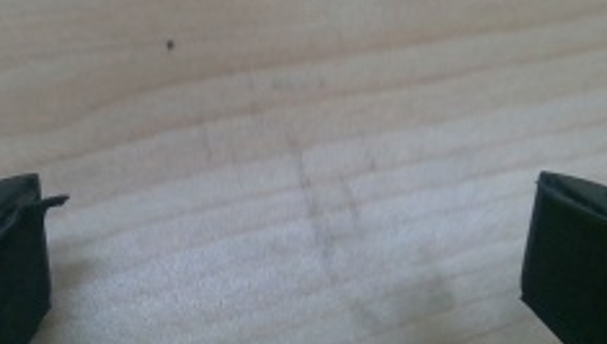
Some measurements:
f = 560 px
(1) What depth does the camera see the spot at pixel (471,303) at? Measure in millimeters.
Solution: Estimated at 117 mm.
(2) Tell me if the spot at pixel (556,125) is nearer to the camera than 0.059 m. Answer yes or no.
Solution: No
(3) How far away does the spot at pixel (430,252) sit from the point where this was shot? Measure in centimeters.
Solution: I'd say 12.0 cm.
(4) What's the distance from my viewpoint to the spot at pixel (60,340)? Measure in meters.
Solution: It's roughly 0.096 m from the lens.
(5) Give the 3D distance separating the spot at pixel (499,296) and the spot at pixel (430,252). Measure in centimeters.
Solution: I'd say 1.6 cm.
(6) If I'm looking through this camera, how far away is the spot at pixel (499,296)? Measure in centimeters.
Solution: I'd estimate 12.0 cm.
